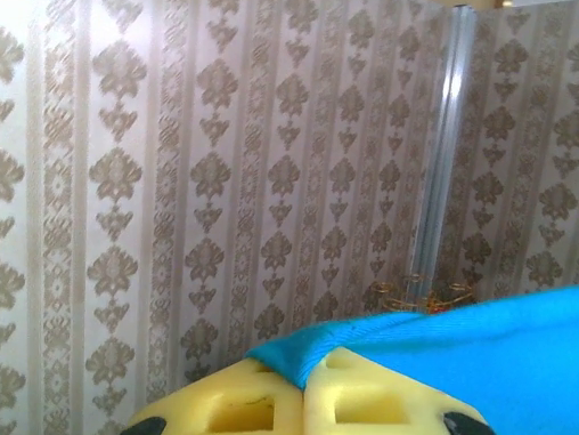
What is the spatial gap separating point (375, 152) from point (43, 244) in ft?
1.991

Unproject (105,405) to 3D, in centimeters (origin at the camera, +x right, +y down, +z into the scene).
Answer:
(-26.8, 27.4, 65.4)

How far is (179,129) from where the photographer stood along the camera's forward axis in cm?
62.5

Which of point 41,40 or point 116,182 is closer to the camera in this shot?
point 41,40

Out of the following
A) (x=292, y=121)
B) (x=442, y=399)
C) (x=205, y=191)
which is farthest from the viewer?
(x=292, y=121)

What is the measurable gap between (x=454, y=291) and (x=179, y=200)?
2.205 ft

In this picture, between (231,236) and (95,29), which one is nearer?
(95,29)

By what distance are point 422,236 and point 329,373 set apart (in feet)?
3.307

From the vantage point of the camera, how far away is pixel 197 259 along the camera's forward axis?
2.280ft

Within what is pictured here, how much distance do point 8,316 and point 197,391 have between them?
1.921 ft

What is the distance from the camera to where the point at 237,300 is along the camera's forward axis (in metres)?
0.762

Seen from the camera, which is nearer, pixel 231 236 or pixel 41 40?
pixel 41 40

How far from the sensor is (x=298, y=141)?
0.761 m

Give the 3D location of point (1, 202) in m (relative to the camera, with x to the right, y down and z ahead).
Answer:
(-0.333, -0.017, 0.513)

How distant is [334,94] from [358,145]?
0.389ft

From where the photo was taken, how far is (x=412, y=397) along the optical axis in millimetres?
68

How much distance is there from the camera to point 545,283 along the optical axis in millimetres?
856

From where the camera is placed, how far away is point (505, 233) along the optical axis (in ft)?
2.991

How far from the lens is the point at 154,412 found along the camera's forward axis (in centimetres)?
6.8

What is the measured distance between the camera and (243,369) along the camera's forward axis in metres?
0.079

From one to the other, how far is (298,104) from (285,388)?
2.314 ft

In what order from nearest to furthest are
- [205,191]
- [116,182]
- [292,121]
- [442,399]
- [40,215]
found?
1. [442,399]
2. [40,215]
3. [116,182]
4. [205,191]
5. [292,121]

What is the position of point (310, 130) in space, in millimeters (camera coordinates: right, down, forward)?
(37, -152, 774)
